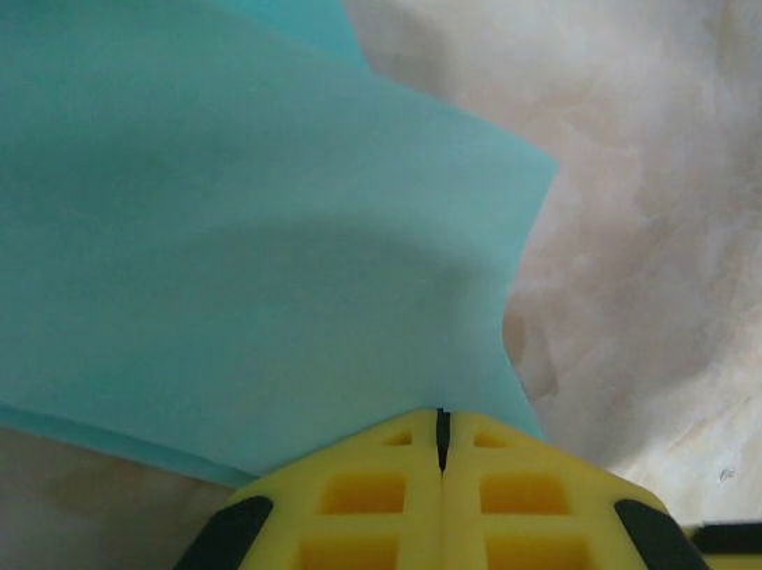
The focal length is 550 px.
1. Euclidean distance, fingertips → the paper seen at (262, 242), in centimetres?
Close to 4.8 centimetres.
